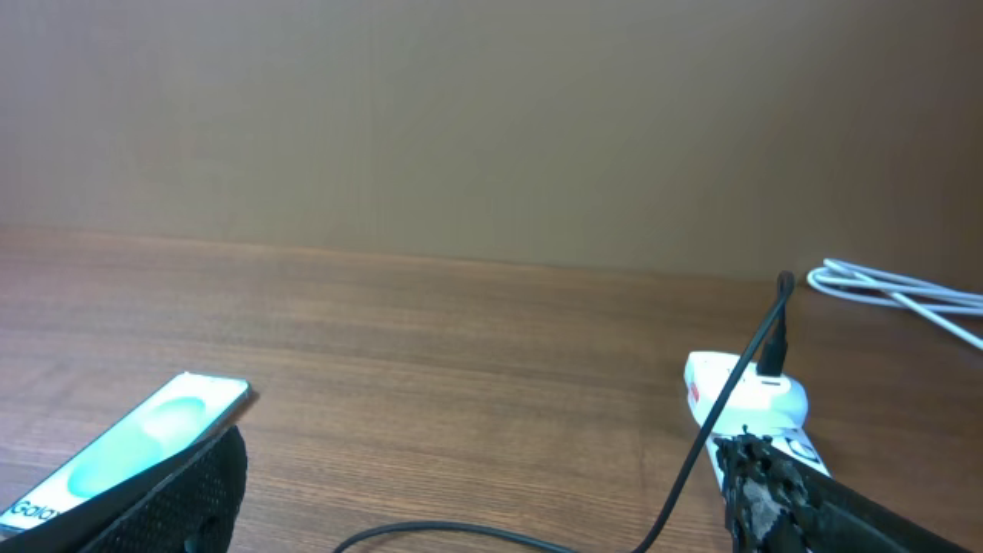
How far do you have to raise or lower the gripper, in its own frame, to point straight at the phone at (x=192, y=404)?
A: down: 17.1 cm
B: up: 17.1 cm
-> A
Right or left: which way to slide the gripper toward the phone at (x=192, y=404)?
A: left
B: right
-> A
